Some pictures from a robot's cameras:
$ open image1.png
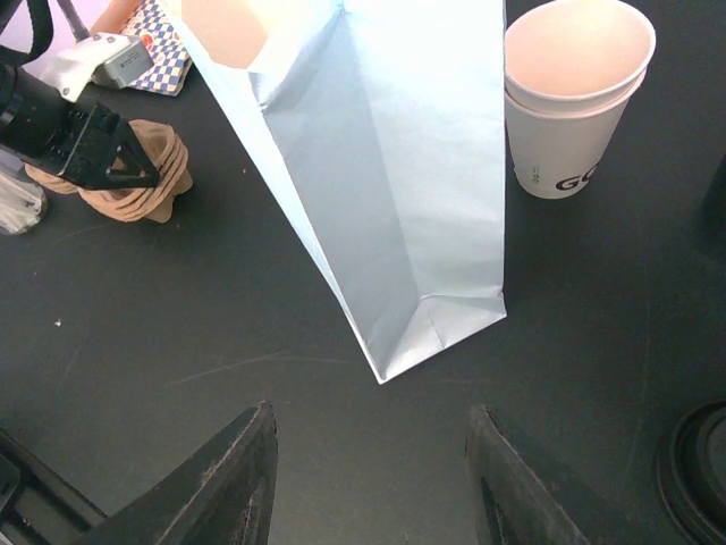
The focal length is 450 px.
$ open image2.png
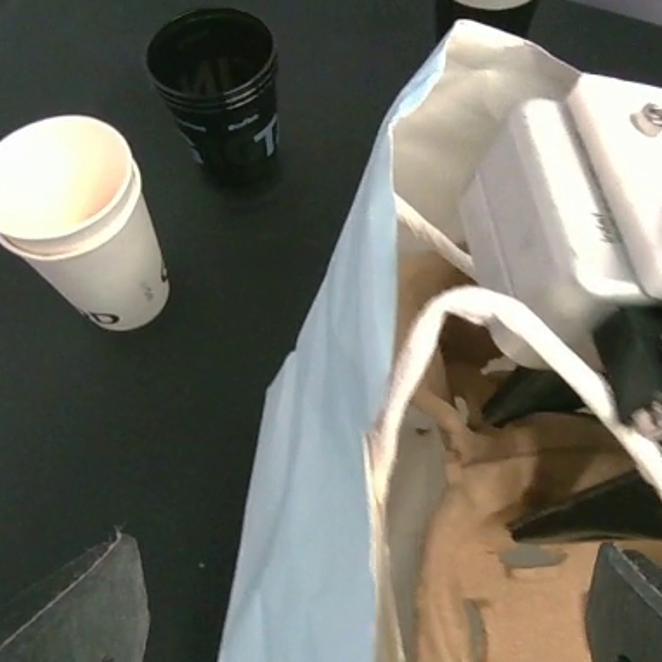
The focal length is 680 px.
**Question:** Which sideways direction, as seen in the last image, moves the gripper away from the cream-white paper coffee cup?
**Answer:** right

